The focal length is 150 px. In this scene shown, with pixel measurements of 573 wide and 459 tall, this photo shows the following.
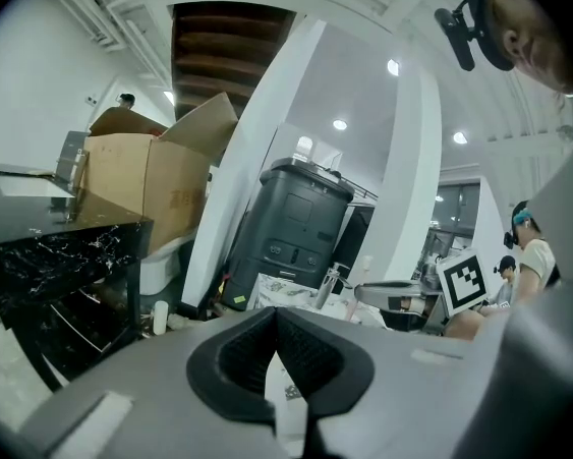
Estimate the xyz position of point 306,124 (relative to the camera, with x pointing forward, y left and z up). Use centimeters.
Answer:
(362.4, -57.0, 275.5)

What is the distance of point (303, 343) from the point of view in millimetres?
75

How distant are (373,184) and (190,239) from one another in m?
5.137

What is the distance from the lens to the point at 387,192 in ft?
2.523

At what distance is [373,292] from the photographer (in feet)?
0.679

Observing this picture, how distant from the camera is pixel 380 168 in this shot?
4.345 m

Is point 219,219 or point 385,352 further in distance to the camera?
point 219,219

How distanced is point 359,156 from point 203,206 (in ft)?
15.540

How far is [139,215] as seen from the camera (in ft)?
1.329

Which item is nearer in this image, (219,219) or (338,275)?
(338,275)

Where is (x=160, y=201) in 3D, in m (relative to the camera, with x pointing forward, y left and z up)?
(0.479, 0.483, 0.116)

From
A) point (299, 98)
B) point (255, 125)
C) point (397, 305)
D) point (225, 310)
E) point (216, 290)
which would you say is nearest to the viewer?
point (397, 305)

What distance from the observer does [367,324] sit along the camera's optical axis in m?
0.466

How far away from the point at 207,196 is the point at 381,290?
98.7 cm

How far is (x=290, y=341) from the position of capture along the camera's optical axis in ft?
0.274

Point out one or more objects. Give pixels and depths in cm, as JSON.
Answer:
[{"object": "dark bin", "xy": [302, 222], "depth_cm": 81.9}]

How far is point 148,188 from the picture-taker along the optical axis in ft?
1.333

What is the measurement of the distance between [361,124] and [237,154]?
14.650ft
